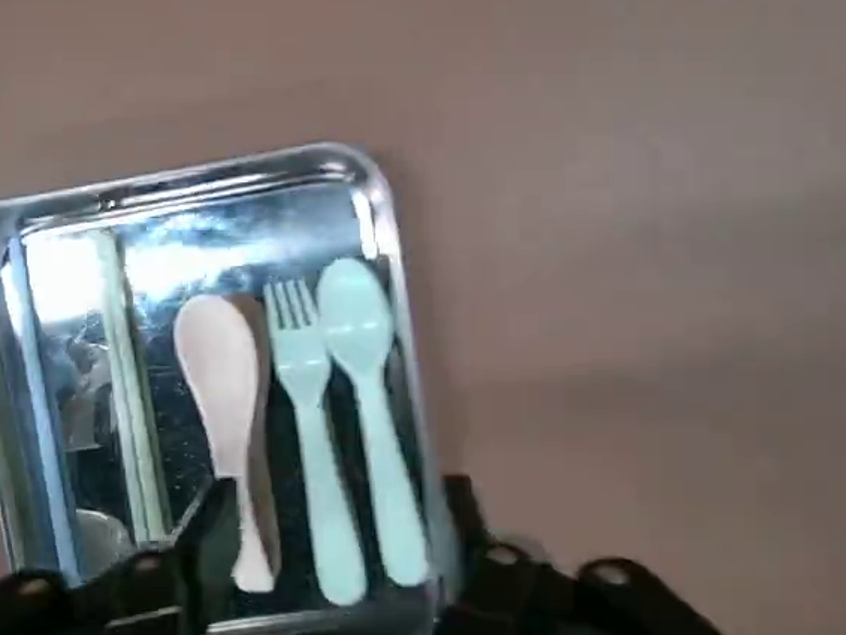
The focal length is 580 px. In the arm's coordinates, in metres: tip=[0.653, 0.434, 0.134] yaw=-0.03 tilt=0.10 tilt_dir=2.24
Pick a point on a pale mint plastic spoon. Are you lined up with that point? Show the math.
Pale mint plastic spoon: pixel (352, 301)
Going straight down, the gripper lands at: (374, 400)
Error right in the picture ~ -0.010 m
Error up in the picture ~ 0.047 m
Picture right, in the arm's axes = (cos(yaw), sin(yaw)) = (cos(-0.03), sin(-0.03)) = (1.000, -0.030)
Picture up, in the arm's axes = (-sin(yaw), cos(yaw)) = (0.030, 1.000)
Move = error right * picture right + error up * picture up = -0.010 * (1.000, -0.030) + 0.047 * (0.030, 1.000) = (-0.009, 0.047) m
Goal = tip + move = (0.653, 0.434) + (-0.009, 0.047) = (0.644, 0.481) m
Distance to move = sqrt((-0.009)**2 + 0.047**2) = 0.048 m
Lined up (within 0.02 m)? 0.048 >= 0.02, so no
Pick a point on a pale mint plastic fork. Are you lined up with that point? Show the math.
Pale mint plastic fork: pixel (302, 363)
Going straight down, the gripper lands at: (374, 400)
Error right in the picture ~ -0.034 m
Error up in the picture ~ 0.017 m
Picture right, in the arm's axes = (cos(yaw), sin(yaw)) = (cos(-0.03), sin(-0.03)) = (1.000, -0.030)
Picture up, in the arm's axes = (-sin(yaw), cos(yaw)) = (0.030, 1.000)
Move = error right * picture right + error up * picture up = -0.034 * (1.000, -0.030) + 0.017 * (0.030, 1.000) = (-0.033, 0.018) m
Goal = tip + move = (0.653, 0.434) + (-0.033, 0.018) = (0.620, 0.452) m
Distance to move = sqrt((-0.033)**2 + 0.018**2) = 0.038 m
Lined up (within 0.02 m)? 0.038 >= 0.02, so no
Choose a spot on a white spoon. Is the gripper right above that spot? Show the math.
White spoon: pixel (215, 345)
Going straight down, the gripper lands at: (374, 400)
Error right in the picture ~ -0.072 m
Error up in the picture ~ 0.027 m
Picture right, in the arm's axes = (cos(yaw), sin(yaw)) = (cos(-0.03), sin(-0.03)) = (1.000, -0.030)
Picture up, in the arm's axes = (-sin(yaw), cos(yaw)) = (0.030, 1.000)
Move = error right * picture right + error up * picture up = -0.072 * (1.000, -0.030) + 0.027 * (0.030, 1.000) = (-0.071, 0.029) m
Goal = tip + move = (0.653, 0.434) + (-0.071, 0.029) = (0.582, 0.463) m
Distance to move = sqrt((-0.071)**2 + 0.029**2) = 0.077 m
Lined up (within 0.02 m)? 0.077 >= 0.02, so no
